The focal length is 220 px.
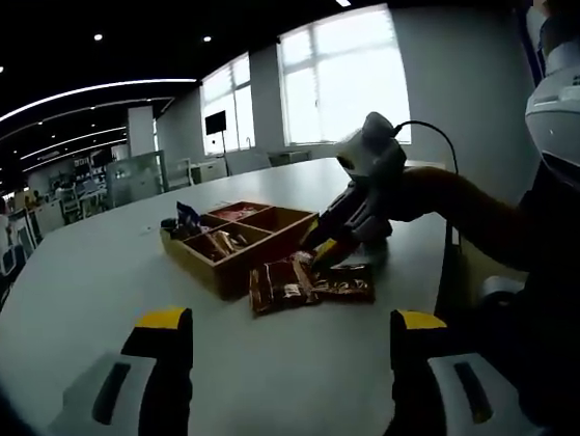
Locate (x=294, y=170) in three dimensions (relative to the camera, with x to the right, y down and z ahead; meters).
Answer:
(0.025, -0.286, 1.300)

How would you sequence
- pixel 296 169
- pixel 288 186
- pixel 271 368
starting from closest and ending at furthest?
1. pixel 271 368
2. pixel 288 186
3. pixel 296 169

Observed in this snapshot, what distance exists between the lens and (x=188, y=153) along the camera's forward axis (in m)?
4.770

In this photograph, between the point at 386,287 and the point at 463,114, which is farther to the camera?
the point at 463,114

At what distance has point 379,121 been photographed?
0.218 m

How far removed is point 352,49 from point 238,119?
7.647 feet

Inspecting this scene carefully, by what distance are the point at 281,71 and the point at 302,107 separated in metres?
0.695

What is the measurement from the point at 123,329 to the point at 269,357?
16.9cm

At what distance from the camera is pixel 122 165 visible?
3.520ft

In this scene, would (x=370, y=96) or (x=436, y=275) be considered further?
(x=370, y=96)

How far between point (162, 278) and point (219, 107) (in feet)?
14.239

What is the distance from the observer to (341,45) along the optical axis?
2005 millimetres

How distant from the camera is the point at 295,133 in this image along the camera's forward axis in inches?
114.01

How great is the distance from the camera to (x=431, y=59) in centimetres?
143.8

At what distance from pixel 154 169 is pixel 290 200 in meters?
1.064

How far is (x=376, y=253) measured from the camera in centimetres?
30.3

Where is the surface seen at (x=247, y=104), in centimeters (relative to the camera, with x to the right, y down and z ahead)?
(-72.6, -193.3, 330.7)

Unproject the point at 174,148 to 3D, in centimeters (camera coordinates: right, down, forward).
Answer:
(-315.1, -186.6, 514.4)

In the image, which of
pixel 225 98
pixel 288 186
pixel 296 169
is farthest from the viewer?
pixel 225 98

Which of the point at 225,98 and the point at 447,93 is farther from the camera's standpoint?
the point at 225,98

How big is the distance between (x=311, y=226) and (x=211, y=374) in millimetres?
229

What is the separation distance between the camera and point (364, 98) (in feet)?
6.980

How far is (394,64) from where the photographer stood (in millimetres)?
1745
